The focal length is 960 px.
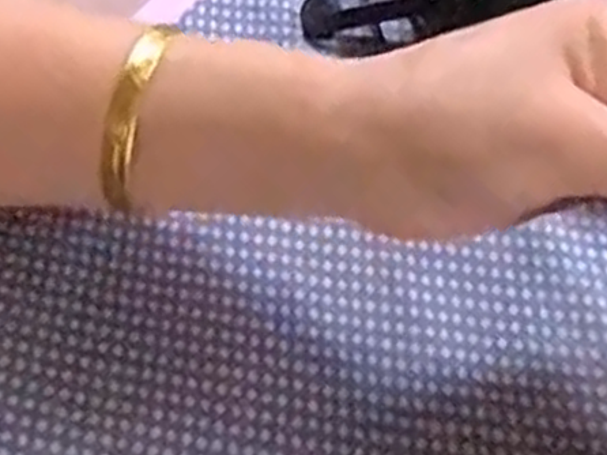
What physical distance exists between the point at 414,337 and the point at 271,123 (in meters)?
0.094

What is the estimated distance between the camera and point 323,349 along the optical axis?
0.996ft

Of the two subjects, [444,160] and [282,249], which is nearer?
[444,160]

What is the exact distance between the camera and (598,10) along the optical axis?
0.773 ft

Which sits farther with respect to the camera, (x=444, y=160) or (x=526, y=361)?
(x=526, y=361)

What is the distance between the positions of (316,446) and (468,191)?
0.099 m

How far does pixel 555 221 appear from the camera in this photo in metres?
0.317

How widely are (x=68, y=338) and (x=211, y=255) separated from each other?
5.2cm

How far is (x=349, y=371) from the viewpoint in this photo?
301 mm

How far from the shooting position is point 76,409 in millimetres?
297

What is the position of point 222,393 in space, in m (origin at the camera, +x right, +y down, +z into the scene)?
(-0.025, 0.050, 0.300)

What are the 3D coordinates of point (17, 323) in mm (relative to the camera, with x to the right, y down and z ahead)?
(-91, 30, 305)

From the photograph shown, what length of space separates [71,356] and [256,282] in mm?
63

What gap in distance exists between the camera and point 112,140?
26.3cm

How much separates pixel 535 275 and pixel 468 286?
0.022 metres

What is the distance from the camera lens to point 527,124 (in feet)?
0.725

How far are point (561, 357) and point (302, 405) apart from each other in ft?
0.266

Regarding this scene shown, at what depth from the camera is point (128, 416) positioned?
29.7cm

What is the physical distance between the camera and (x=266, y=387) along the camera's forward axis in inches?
11.82

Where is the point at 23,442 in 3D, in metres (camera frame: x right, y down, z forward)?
(-0.085, 0.064, 0.293)
